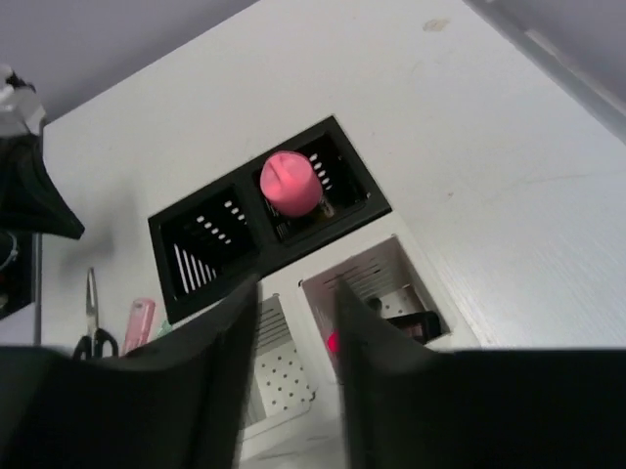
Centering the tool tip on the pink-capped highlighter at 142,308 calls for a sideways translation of 20 centimetres to the left.
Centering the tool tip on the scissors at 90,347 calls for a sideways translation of 26 centimetres to the left.
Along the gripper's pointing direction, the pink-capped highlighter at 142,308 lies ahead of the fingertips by 14 centimetres.
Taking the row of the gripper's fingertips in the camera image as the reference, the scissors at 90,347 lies below it.
